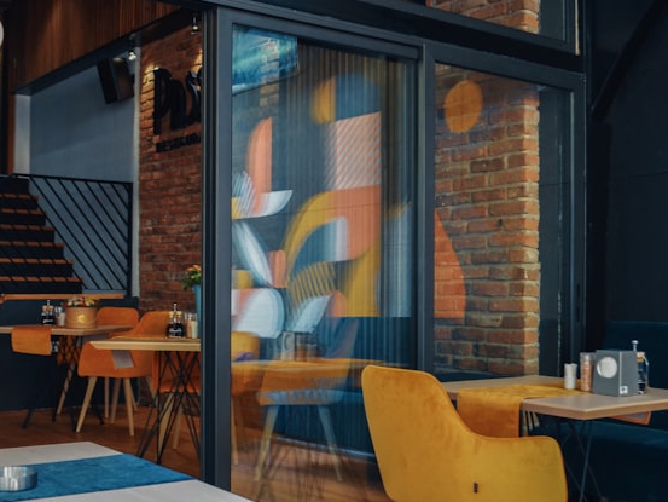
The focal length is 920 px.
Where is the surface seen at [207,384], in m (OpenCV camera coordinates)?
(-0.51, 0.53, 3.67)

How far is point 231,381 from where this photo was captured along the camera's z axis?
3.70 m

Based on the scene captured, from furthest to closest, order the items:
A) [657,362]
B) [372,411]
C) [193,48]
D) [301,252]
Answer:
[193,48] → [657,362] → [301,252] → [372,411]

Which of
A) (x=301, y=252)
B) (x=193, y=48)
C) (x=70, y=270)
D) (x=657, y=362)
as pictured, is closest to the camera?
(x=301, y=252)

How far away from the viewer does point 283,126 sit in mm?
3971

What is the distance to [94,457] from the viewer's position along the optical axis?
7.36ft

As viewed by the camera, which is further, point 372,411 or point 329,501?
point 329,501

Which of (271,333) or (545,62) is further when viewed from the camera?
(545,62)

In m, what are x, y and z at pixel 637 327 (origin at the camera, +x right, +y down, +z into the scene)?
(1.62, 0.41, 5.01)

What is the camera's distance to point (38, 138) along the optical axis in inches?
465

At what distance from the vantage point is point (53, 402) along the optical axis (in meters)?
8.13

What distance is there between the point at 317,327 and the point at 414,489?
1028 millimetres

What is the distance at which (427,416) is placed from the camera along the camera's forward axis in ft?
10.4

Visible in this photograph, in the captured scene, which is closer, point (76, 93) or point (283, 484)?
point (283, 484)

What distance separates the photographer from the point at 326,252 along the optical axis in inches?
162

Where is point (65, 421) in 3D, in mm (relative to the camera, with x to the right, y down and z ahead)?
(-2276, 1445, 7657)

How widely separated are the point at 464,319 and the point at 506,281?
0.35 meters

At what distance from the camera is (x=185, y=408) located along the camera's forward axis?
20.1 ft

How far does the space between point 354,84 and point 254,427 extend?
63.8 inches

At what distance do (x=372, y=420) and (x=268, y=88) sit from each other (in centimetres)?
147

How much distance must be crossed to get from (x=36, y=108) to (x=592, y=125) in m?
8.51

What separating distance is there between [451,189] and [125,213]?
5.56 meters

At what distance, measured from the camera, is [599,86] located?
5.26 m
